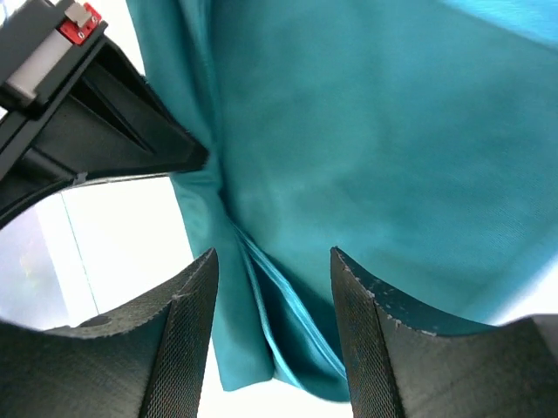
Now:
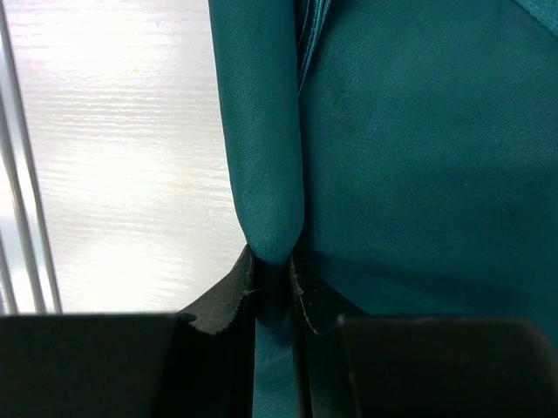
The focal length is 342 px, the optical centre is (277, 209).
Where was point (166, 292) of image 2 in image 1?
[173, 242]
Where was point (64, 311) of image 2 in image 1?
[125, 284]
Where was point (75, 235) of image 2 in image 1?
[120, 221]
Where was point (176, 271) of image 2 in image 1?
[175, 223]
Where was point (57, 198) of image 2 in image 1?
[107, 199]
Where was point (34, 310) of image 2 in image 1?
[110, 290]
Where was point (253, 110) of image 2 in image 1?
[164, 80]
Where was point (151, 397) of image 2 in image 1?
on the gripper
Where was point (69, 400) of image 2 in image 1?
on the gripper
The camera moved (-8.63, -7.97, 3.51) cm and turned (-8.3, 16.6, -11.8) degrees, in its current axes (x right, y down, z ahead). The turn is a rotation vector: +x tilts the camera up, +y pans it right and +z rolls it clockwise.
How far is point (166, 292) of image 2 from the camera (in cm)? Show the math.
Same point in image 1: (173, 242)
Lens distortion: small
Without the rotation = (173, 242) rotated by (8.3, -16.6, 11.8) degrees = (51, 157)
Parallax in y = 157 - 292 = -135 px
Pixels from centre = 157 - 209 = -52 px
Depth = (focal length * move down - pixels from centre * move ahead) / parallax = (342 * (-7.97) - (-52) * 3.51) / (-135) = (-2725.74 - (-182.52)) / (-135) = -2543.22 / (-135) = 18.8 cm
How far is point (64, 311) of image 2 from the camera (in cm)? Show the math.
Same point in image 1: (125, 284)
Lens distortion: small
Without the rotation = (125, 284) rotated by (8.3, -16.6, 11.8) degrees = (-21, 193)
Parallax in y = 193 - 311 = -118 px
Pixels from centre = 193 - 209 = -16 px
Depth = (focal length * move down - pixels from centre * move ahead) / parallax = (342 * (-7.97) - (-16) * 3.51) / (-118) = (-2725.74 - (-56.16)) / (-118) = -2669.58 / (-118) = 22.6 cm
